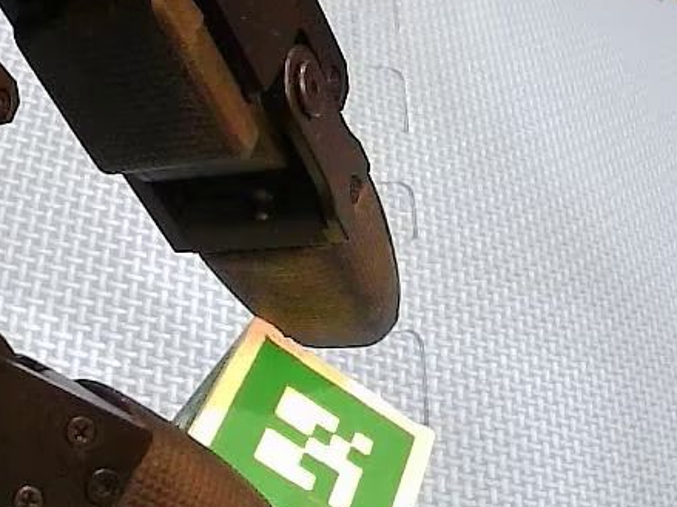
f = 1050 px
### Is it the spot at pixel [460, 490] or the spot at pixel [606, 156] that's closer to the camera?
The spot at pixel [460, 490]

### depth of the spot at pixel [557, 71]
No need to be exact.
17 inches

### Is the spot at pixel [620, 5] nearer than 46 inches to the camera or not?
Yes

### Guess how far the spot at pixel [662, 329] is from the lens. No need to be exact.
14 inches

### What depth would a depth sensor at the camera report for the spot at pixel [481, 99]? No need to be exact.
15 inches

